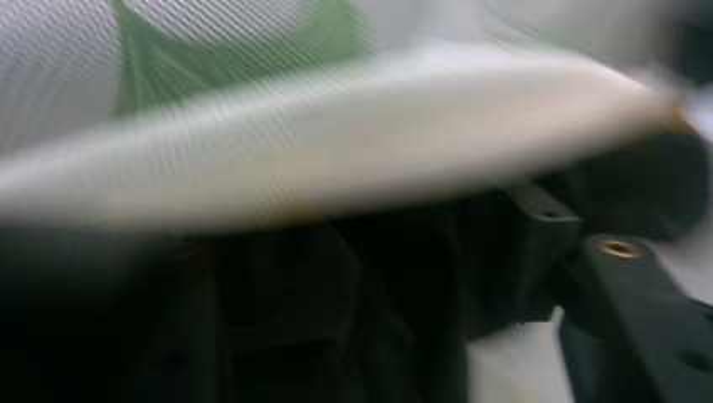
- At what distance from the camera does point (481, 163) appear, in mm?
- Around 108 millimetres.
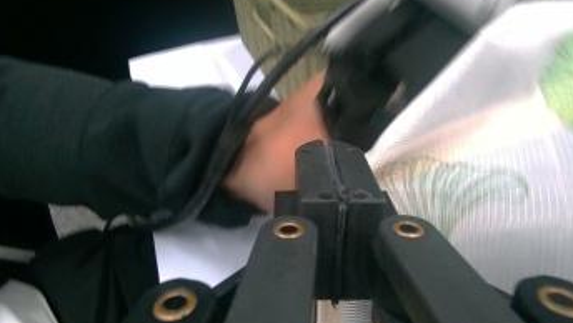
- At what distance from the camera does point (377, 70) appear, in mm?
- Around 156 millimetres.
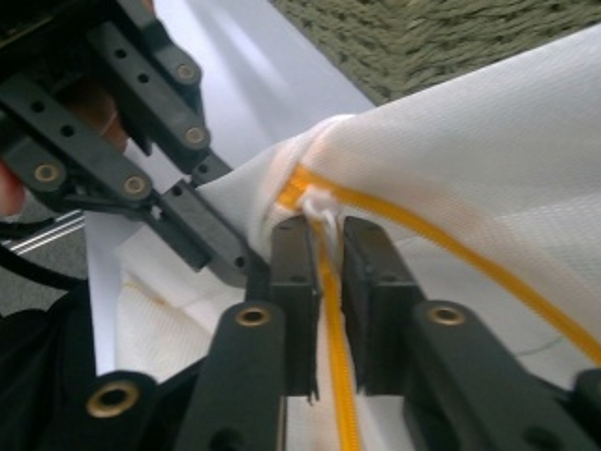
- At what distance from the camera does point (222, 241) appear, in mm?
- Around 103 millimetres.
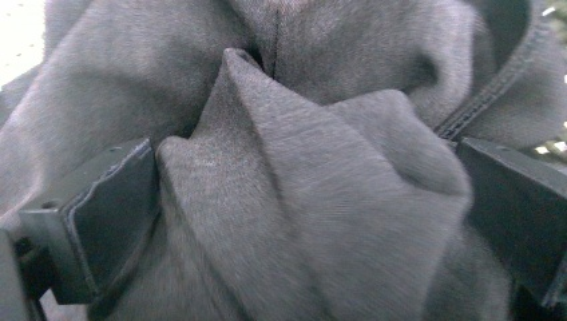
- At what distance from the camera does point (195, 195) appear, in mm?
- Around 79 millimetres.
